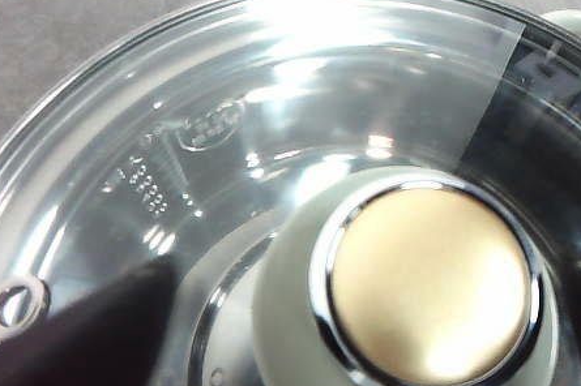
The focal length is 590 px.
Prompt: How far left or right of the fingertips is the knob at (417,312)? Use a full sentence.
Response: The left/right displacement of the knob at (417,312) relative to the tool tip is 1.0 cm to the right.

